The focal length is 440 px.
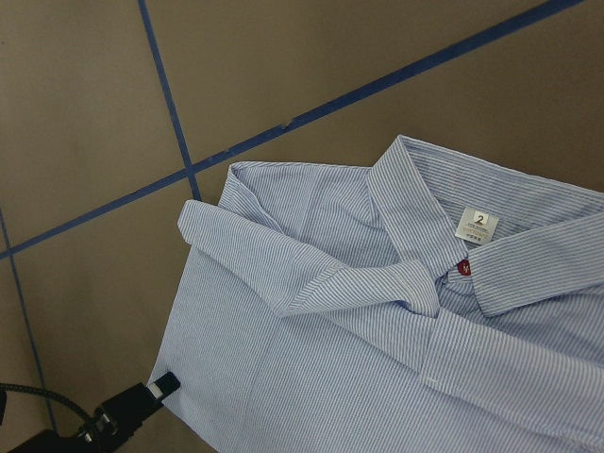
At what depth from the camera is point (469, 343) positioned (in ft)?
1.086

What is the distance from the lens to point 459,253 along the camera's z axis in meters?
0.345

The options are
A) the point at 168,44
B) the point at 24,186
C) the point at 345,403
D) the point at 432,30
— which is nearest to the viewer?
the point at 432,30

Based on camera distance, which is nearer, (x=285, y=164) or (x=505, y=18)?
(x=505, y=18)

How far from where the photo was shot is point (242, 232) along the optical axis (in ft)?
1.371

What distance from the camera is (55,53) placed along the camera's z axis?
22.17 inches

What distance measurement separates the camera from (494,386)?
0.326m

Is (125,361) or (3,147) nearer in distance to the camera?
(125,361)

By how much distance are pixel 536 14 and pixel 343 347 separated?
30.1cm

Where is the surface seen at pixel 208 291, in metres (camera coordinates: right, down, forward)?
(-0.103, 0.072, 0.473)

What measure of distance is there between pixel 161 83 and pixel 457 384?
0.415m

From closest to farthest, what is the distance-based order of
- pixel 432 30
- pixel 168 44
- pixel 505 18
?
pixel 505 18
pixel 432 30
pixel 168 44

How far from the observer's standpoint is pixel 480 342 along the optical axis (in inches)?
12.85

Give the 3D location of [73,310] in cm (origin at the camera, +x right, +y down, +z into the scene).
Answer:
(-31.5, 11.6, 59.7)

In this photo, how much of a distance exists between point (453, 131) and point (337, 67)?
114mm

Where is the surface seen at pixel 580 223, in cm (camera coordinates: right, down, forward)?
(19.0, -0.1, 29.7)

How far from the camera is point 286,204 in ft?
1.340

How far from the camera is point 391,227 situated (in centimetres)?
36.6

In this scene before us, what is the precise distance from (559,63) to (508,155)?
69 mm

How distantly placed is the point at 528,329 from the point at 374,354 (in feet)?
0.412

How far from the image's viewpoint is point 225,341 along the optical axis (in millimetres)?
461

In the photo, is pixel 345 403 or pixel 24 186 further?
pixel 24 186

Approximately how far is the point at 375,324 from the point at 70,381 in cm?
48.5
